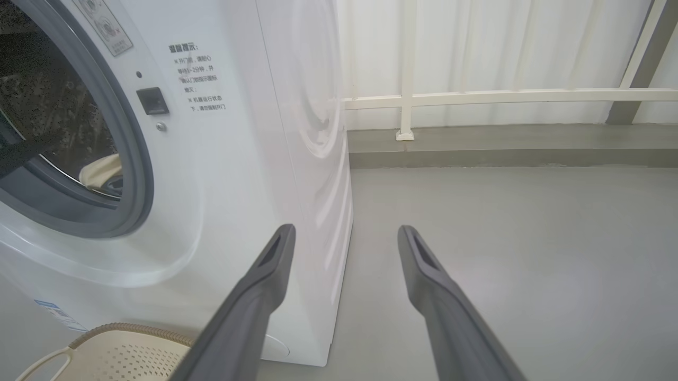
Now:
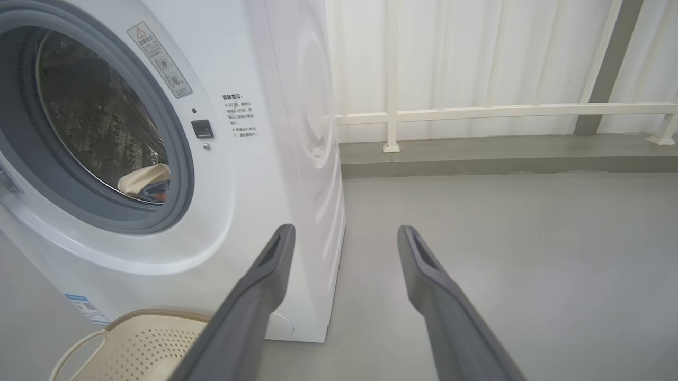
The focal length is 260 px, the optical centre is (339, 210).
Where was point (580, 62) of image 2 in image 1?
[621, 40]
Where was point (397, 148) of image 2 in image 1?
[411, 136]
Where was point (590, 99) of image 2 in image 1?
[632, 83]
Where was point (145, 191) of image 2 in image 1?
[109, 185]
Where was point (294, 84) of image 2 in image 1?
[284, 40]
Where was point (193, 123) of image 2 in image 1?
[139, 92]
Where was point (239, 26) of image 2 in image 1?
out of view
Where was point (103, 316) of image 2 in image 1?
[77, 323]
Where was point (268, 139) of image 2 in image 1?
[242, 114]
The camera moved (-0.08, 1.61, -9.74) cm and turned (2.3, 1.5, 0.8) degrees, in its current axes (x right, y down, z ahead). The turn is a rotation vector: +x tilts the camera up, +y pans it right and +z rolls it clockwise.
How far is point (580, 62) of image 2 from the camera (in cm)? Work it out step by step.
Same point in image 1: (621, 40)
Lens distortion: too large to triangulate
Depth by eye ≈ 99.7 cm
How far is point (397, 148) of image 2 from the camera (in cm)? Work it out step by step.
Same point in image 1: (411, 136)
Lens distortion: small
Without the rotation = (411, 136) rotated by (-2.3, -1.5, -0.8) degrees = (402, 147)
Disparity in x = 402 - 397 = 5 px, too small to triangulate
Depth by eye ≈ 126.1 cm
